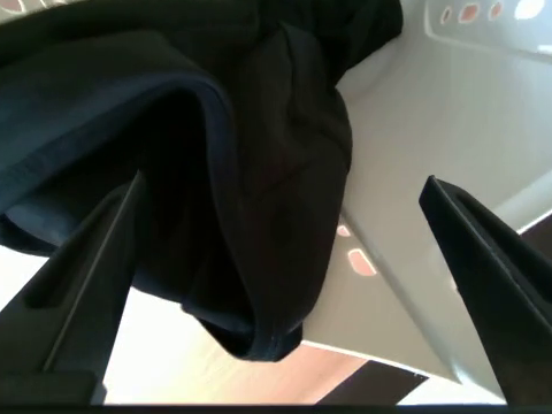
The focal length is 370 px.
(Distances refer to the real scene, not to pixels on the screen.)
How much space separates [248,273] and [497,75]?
23.2 cm

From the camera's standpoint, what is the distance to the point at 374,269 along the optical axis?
204mm

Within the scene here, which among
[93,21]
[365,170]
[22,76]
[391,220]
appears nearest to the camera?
[22,76]

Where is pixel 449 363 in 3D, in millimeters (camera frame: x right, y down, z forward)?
(70, 64, 154)

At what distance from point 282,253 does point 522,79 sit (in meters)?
0.197

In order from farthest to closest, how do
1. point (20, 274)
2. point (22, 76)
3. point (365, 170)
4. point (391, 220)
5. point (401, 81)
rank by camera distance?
1. point (20, 274)
2. point (401, 81)
3. point (365, 170)
4. point (391, 220)
5. point (22, 76)

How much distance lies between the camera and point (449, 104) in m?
0.289

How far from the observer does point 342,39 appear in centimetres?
39.5

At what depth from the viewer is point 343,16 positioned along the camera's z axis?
392mm

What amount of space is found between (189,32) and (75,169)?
0.107 m

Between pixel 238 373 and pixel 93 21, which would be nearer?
pixel 93 21

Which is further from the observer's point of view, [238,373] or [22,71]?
[238,373]

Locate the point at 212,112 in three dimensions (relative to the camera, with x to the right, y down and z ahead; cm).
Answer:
(-2.7, -4.0, 15.6)

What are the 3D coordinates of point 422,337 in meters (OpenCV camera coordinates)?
(0.064, 0.058, 0.167)

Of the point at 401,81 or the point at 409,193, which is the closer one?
the point at 409,193

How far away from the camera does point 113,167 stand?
16.1 centimetres

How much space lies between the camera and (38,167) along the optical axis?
0.139 m

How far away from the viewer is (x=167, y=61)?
0.144 meters

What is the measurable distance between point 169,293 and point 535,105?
0.755 ft

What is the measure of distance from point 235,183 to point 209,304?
0.172 ft

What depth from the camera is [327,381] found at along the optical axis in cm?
62.2

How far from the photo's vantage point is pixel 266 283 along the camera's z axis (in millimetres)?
158

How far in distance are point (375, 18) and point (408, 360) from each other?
0.365 meters
